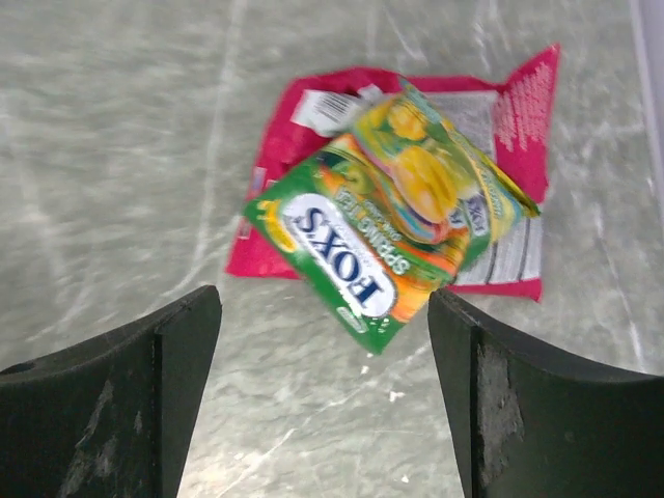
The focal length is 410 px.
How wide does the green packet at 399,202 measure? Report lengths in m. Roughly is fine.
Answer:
About 0.14 m.
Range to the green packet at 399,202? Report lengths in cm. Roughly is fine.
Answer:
The camera is 27 cm from the green packet at 399,202.
